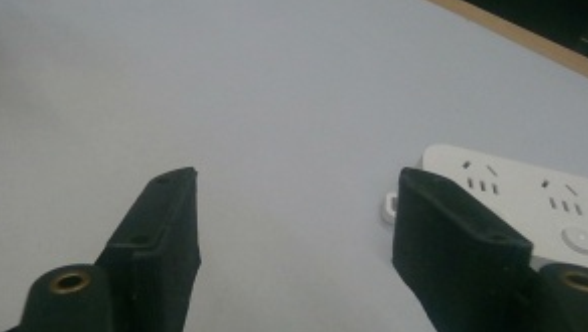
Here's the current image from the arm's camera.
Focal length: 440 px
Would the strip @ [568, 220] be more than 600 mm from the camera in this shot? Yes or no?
No
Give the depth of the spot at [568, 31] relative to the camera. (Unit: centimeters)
Approx. 162.5 cm
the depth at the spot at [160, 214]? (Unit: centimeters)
Approx. 7.8 cm
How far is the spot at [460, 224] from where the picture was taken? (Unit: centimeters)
Approx. 8.0 cm
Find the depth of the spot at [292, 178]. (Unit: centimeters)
Approx. 25.5 cm
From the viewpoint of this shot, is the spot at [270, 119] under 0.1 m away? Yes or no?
No
